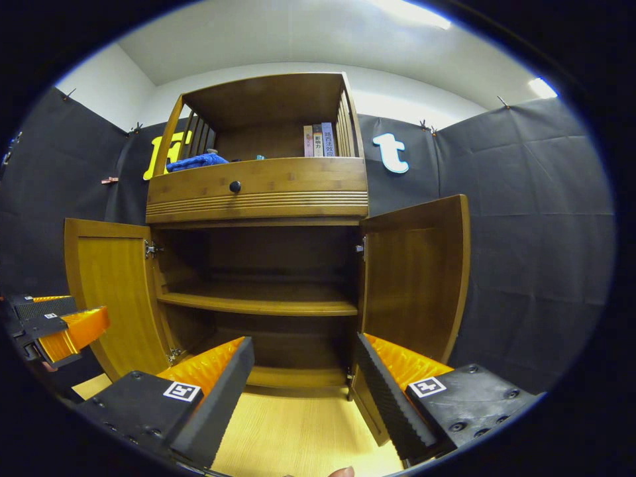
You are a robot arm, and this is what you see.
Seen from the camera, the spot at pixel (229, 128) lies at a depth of 79 centimeters.
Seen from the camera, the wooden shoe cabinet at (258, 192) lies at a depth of 43 centimeters.
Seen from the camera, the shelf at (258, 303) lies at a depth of 49 centimeters.
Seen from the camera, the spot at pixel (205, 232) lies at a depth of 79 centimeters.
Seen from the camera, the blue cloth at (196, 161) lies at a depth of 46 centimeters.
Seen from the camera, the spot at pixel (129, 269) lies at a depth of 35 centimeters.
